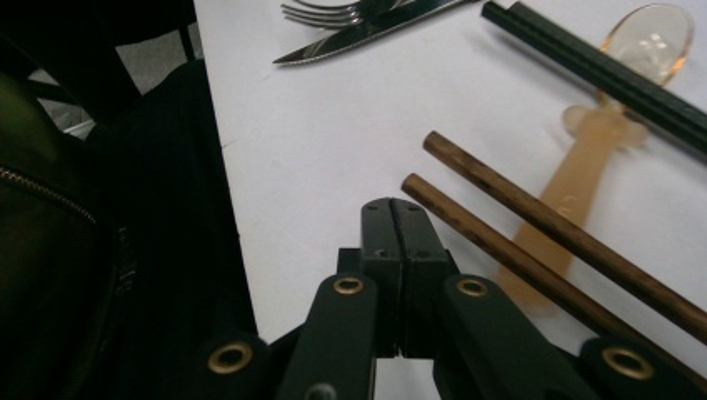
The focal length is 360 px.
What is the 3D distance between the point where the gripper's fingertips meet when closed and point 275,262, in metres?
0.050

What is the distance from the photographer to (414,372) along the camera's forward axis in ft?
0.361

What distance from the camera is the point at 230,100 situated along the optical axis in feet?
0.625

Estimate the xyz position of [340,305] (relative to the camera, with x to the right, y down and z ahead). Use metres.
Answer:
(-0.002, 0.018, 0.063)

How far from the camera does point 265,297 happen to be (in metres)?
0.133

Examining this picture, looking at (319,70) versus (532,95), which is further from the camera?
(319,70)

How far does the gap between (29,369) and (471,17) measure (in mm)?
276

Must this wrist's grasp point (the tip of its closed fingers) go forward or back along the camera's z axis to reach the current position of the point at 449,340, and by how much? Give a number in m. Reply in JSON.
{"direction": "back", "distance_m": 0.046}

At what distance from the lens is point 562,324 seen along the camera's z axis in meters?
0.110

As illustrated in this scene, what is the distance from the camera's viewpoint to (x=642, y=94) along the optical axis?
12.9 cm

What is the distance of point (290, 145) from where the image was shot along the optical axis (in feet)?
0.545

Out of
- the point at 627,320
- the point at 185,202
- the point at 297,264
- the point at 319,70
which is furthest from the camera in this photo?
the point at 185,202

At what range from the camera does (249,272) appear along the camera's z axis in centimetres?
13.9

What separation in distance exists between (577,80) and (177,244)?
0.235m

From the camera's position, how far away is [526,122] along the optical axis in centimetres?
14.5

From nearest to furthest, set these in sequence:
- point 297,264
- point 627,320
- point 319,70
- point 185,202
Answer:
point 627,320
point 297,264
point 319,70
point 185,202

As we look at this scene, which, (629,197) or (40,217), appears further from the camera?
(40,217)

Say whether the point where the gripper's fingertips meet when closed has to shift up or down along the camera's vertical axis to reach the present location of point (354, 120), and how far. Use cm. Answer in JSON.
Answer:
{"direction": "up", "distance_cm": 4.3}

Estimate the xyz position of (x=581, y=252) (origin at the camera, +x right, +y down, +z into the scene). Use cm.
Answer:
(6.7, 1.5, 10.6)

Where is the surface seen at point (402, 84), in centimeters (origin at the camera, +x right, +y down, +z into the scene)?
(2.3, -5.4, 17.0)

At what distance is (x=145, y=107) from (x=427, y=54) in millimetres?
240

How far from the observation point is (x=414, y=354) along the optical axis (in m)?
0.076

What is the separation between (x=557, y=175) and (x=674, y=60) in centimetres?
7.4

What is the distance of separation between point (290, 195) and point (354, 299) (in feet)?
0.307

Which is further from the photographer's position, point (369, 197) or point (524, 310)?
point (369, 197)

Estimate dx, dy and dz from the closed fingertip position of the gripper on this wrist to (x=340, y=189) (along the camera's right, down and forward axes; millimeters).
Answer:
(-14, -11, 36)

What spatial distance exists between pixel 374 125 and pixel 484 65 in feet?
0.190
